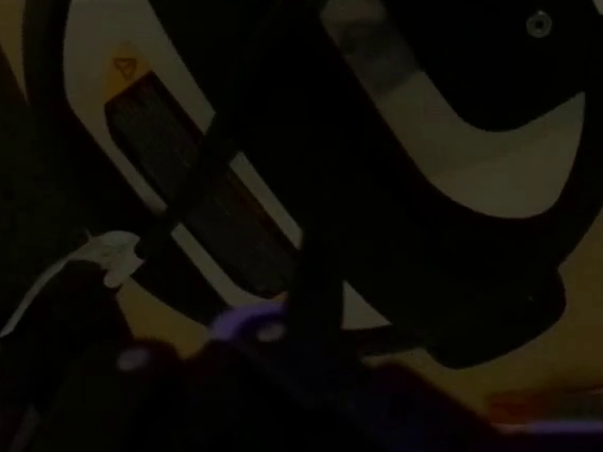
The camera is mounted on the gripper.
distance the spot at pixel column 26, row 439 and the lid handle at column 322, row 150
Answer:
120.0 cm
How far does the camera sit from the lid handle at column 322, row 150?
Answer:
27.2 cm
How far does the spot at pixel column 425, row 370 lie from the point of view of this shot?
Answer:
66.1 cm
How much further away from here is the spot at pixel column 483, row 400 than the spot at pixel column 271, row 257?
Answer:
32.9 cm
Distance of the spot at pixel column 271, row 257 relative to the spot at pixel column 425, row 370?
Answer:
36.2 cm
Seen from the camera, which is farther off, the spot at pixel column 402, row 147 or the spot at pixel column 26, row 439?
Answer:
The spot at pixel column 26, row 439
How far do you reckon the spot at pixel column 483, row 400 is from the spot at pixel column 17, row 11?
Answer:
48.1 cm
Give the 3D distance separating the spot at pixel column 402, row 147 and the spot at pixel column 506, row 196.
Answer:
4.9 cm
